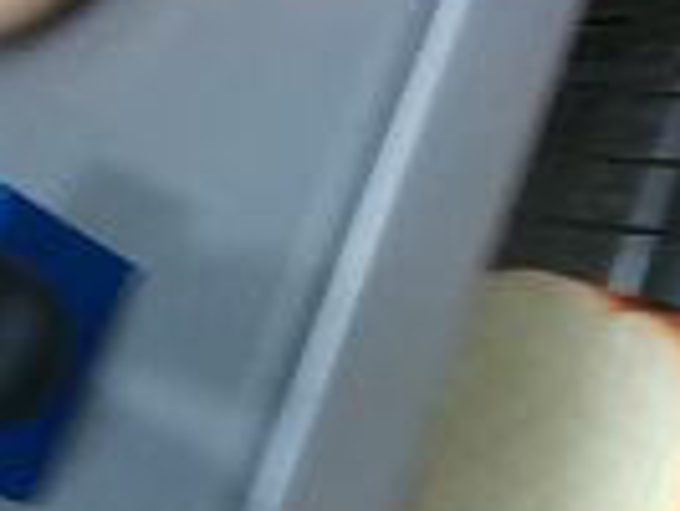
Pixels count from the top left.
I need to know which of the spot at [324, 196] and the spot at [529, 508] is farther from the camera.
The spot at [529, 508]
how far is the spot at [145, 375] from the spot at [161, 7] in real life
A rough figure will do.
0.09 metres
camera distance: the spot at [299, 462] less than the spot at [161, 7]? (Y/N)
Y
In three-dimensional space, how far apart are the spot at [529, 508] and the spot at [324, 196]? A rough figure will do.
0.10 metres
